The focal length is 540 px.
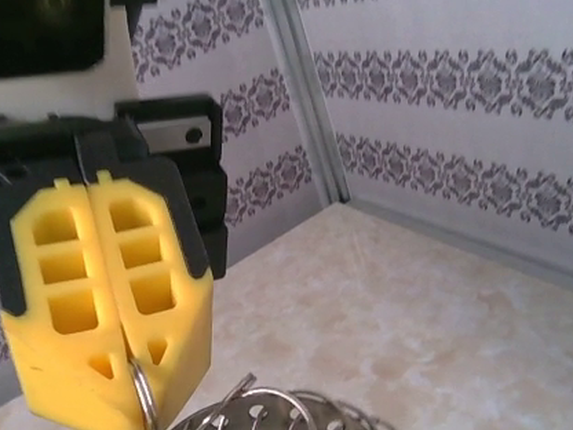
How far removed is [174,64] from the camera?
783 mm

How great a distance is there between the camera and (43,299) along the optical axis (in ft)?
0.392

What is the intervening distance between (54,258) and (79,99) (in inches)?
2.45

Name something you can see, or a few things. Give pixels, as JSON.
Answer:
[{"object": "keyring", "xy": [148, 401]}]

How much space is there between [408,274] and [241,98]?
371 mm

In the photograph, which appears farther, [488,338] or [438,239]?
[438,239]

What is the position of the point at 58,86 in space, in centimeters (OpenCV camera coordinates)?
(-6.9, -3.9, 16.1)

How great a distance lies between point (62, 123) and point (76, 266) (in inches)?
1.96

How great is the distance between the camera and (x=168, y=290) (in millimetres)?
134

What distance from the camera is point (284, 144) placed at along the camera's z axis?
915 millimetres

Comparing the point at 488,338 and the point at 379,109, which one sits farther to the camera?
the point at 379,109

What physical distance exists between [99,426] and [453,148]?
65.6 centimetres

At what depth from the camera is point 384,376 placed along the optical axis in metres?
0.565

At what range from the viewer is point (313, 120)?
0.911m

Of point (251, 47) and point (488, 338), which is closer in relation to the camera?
point (488, 338)

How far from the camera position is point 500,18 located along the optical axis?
0.571m

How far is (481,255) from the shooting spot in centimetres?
70.8

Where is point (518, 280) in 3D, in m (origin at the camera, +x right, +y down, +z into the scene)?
(0.262, 0.076, 0.635)
